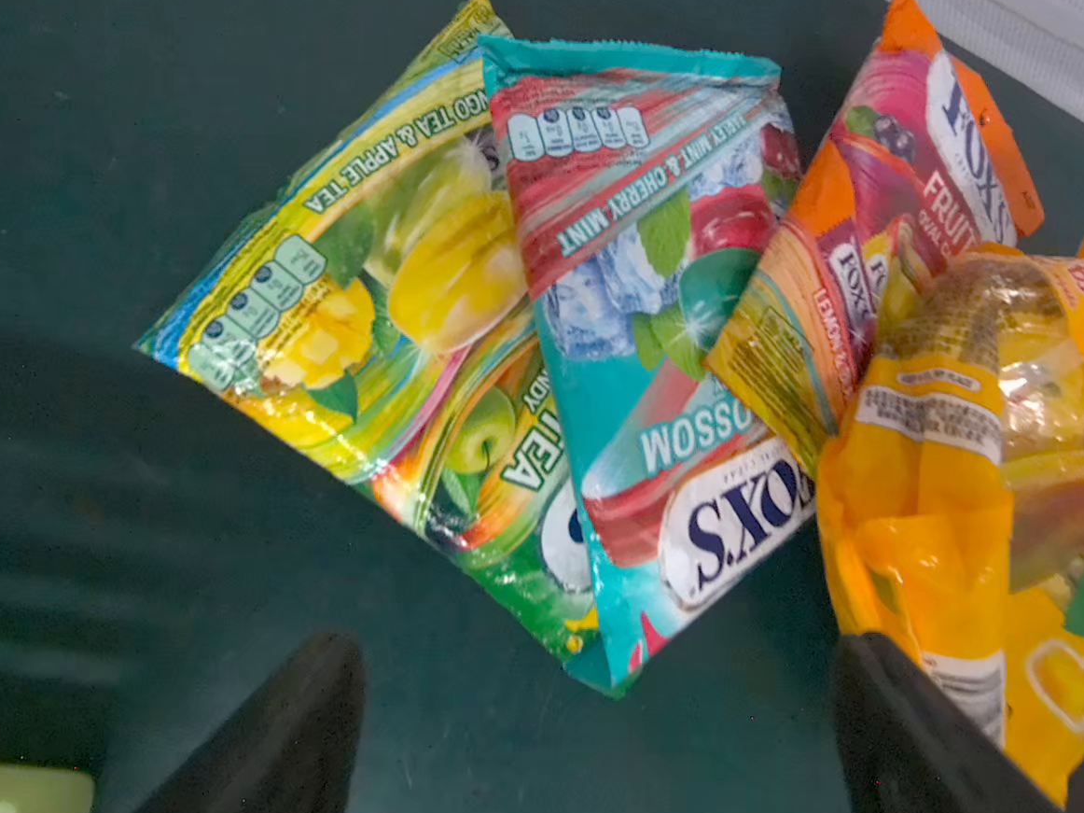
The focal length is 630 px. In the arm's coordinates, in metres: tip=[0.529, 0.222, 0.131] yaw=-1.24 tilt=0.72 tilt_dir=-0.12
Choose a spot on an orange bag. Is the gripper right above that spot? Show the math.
Orange bag: at (937, 460)
Spot straight below the gripper: (477, 560)
Error right in the picture ≈ 0.113 m
Error up in the picture ≈ 0.027 m
Picture right, in the arm's axes = (cos(yaw), sin(yaw)) = (cos(-1.24), sin(-1.24)) = (0.325, -0.946)
Picture up, in the arm's axes = (-sin(yaw), cos(yaw)) = (0.946, 0.325)
Move = error right × picture right + error up × picture up = 0.113 × (0.325, -0.946) + 0.027 × (0.946, 0.325) = (0.062, -0.098) m
New position = tip + move = (0.529, 0.222) + (0.062, -0.098) = (0.591, 0.124) m
Distance to move = √(0.062² + (-0.098)²) = 0.116 m
Lined up (within 0.02 m)? 0.116 ≥ 0.02, so no
